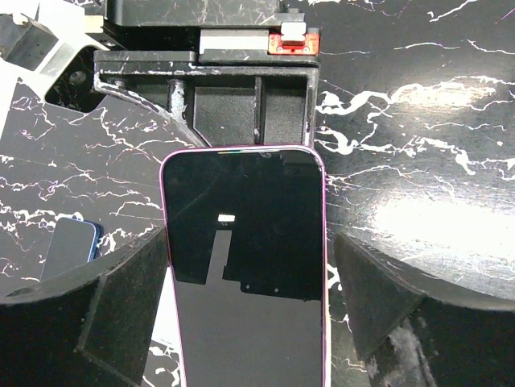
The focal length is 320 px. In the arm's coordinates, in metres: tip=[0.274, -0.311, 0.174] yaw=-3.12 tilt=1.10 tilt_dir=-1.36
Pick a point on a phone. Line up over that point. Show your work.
Phone: at (244, 207)
Where the gripper would land: (254, 237)
Error right in the image ≈ 0.004 m
Error up in the image ≈ 0.010 m
Image right, in the arm's axes = (cos(yaw), sin(yaw)) = (cos(-3.12), sin(-3.12)) = (-1.000, -0.022)
Image up, in the arm's axes = (-sin(yaw), cos(yaw)) = (0.022, -1.000)
Move = error right × image right + error up × image up = 0.004 × (-1.000, -0.022) + 0.010 × (0.022, -1.000) = (-0.004, -0.010) m
Goal = tip + move = (0.274, -0.311) + (-0.004, -0.010) = (0.270, -0.321) m
Length of the move = √((-0.004)² + (-0.010)²) = 0.011 m
Lined up already (within 0.02 m)? 0.011 < 0.02, so yes
